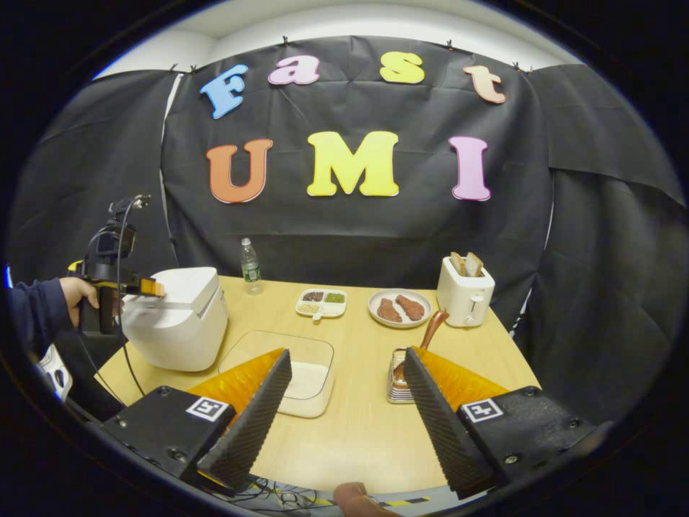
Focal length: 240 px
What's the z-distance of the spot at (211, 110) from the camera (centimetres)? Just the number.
67.3
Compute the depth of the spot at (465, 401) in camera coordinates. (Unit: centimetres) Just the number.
7.2
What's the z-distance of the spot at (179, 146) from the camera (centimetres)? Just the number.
67.6
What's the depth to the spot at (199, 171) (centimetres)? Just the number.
78.8
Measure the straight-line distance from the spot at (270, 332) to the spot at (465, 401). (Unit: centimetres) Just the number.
59.8
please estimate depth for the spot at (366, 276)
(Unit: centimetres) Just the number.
95.8
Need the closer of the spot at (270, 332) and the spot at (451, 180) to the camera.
spot at (270, 332)
